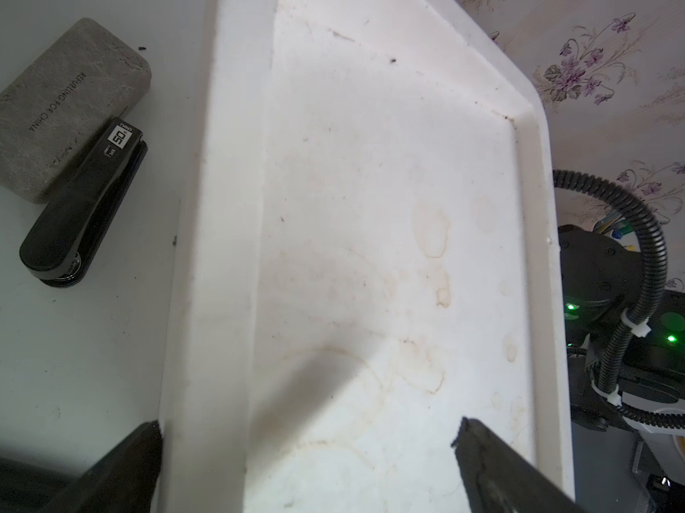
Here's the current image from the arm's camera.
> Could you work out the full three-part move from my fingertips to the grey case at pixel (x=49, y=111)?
0.225 m to the left, then 0.082 m up, then 0.224 m forward.
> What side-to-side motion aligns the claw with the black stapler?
0.182 m to the left.
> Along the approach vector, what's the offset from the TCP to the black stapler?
0.176 m.
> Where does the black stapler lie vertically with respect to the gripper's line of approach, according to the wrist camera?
0.015 m up.
